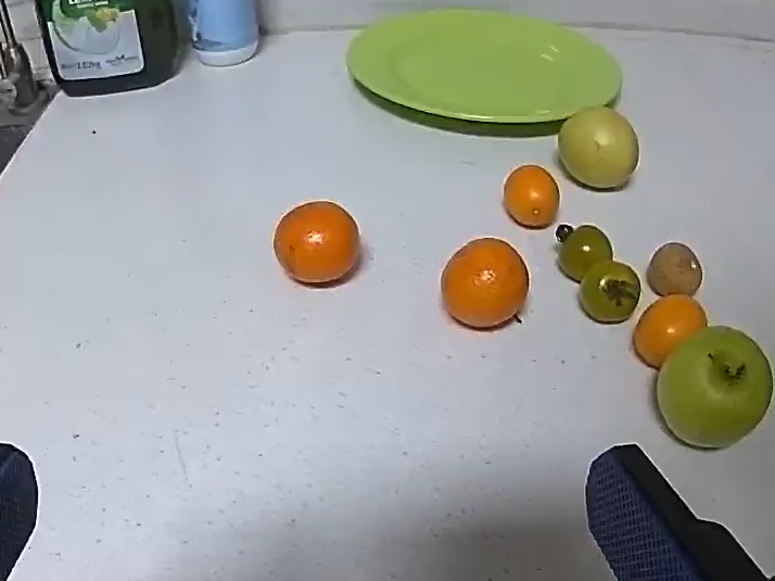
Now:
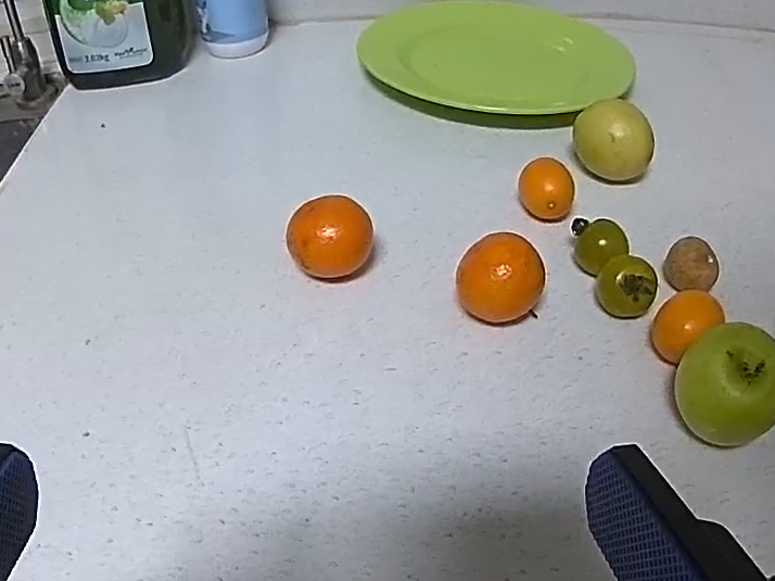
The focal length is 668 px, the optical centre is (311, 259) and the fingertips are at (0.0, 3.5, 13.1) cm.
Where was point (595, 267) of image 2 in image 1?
[579, 273]
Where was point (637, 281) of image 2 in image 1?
[620, 286]
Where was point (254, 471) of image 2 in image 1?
[242, 473]
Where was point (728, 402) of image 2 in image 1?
[711, 404]
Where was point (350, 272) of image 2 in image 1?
[336, 276]
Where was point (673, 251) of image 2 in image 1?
[657, 256]
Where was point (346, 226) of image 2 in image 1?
[333, 232]
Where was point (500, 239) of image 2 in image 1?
[485, 245]
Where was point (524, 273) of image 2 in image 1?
[509, 278]
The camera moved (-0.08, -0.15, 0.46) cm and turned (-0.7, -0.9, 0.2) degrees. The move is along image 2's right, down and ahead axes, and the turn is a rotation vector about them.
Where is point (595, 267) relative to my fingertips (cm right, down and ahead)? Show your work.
Match in image 1: (579, 273)
Lens distortion: too large to triangulate
Estimated depth ≈ 31.0 cm
Right of the camera ≈ 14.1 cm
Down from the camera ≈ 0.4 cm
Offset = (right, down, depth) - fingertips = (14.1, 0.4, 31.0) - (0.0, 3.5, 13.1) = (14.1, -3.1, 17.9) cm
Would the fingertips close on that exact spot? no
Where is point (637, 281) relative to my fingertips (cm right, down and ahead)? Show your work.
Match in image 1: (620, 286)
Lens distortion: too large to triangulate
Estimated depth ≈ 27.9 cm
Right of the camera ≈ 14.9 cm
Down from the camera ≈ 1.0 cm
Offset = (right, down, depth) - fingertips = (14.9, 1.0, 27.9) - (0.0, 3.5, 13.1) = (14.9, -2.5, 14.8) cm
Would the fingertips close on that exact spot? no
